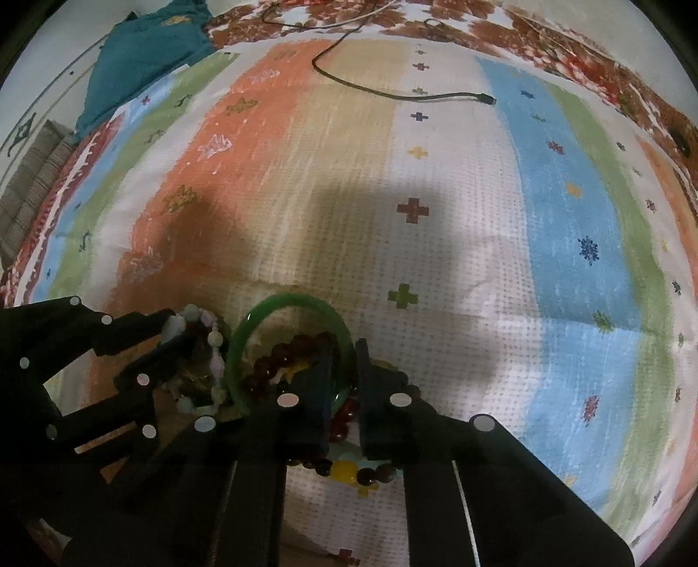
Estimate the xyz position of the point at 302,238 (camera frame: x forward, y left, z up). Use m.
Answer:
(0.164, 0.029, 0.029)

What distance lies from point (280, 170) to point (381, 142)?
82 millimetres

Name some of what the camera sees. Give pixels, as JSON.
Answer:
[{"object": "green bangle", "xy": [279, 303]}]

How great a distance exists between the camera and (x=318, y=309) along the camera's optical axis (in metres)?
0.133

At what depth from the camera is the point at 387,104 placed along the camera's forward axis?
0.683ft

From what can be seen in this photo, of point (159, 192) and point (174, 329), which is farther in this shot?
point (159, 192)

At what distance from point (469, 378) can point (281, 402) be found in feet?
0.320

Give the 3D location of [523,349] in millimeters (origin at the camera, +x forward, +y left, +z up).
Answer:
(124, -97, -35)

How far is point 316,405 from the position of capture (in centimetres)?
7.8

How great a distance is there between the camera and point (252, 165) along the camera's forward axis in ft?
0.632

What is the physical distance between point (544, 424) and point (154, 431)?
0.201 m

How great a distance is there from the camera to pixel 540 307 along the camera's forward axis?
131mm

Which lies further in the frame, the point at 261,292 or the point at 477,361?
the point at 261,292

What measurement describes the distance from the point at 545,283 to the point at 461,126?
15.1cm

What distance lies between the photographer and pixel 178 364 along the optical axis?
12.4cm

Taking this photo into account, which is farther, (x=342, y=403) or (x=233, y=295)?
(x=233, y=295)

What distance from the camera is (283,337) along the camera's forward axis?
14.4 centimetres

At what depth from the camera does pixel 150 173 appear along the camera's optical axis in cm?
20.8
